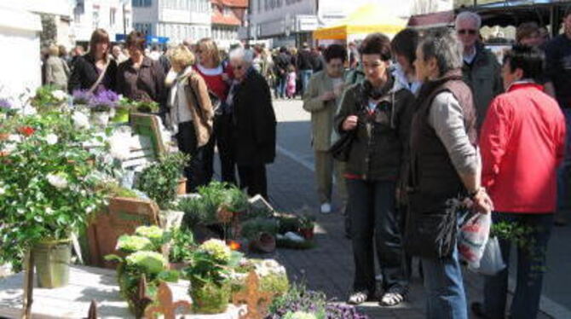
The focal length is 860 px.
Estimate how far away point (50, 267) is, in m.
4.691
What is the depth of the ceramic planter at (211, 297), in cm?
429.7
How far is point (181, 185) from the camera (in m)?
7.824
